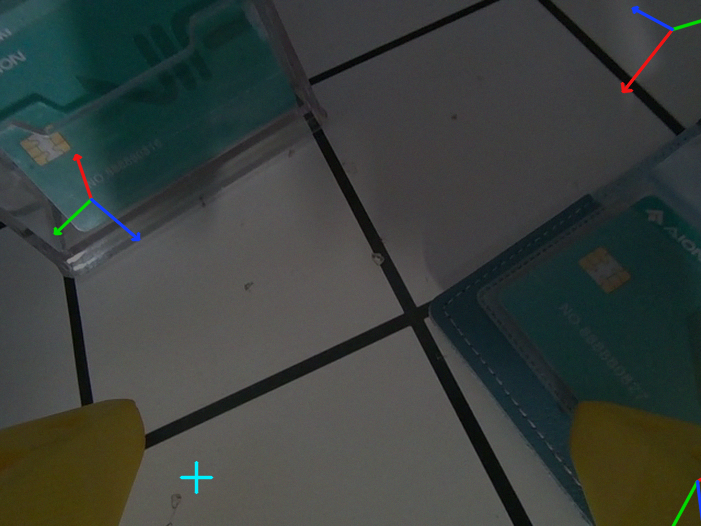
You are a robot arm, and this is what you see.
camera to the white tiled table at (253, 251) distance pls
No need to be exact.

140 mm

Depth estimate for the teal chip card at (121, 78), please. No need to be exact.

129 mm

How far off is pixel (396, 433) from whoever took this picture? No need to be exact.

112 mm

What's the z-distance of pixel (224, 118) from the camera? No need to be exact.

141 mm

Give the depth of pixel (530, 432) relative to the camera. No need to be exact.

101 mm

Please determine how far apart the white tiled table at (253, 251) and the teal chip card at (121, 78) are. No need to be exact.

65 mm

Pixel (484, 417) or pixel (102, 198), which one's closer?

Pixel (484, 417)

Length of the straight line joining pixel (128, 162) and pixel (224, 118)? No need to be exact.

34 mm

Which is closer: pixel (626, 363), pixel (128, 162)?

Pixel (626, 363)

